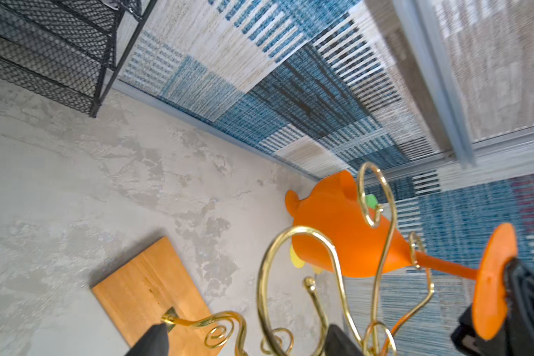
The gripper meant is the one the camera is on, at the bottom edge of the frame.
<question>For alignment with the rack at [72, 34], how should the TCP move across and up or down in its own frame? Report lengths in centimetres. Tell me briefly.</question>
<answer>Correction is 21.6 centimetres left and 13.4 centimetres up.</answer>
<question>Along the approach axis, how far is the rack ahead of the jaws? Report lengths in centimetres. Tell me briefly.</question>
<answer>Around 30.3 centimetres forward.</answer>
